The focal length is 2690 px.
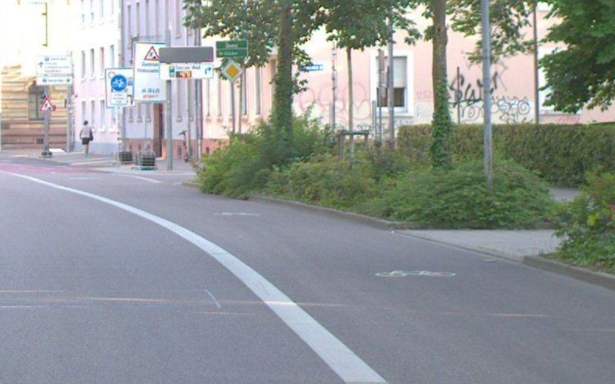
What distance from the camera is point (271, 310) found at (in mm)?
21461

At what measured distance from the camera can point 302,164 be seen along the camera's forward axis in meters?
54.5

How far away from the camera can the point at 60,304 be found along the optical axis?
22253 mm

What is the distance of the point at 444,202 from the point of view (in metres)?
39.3
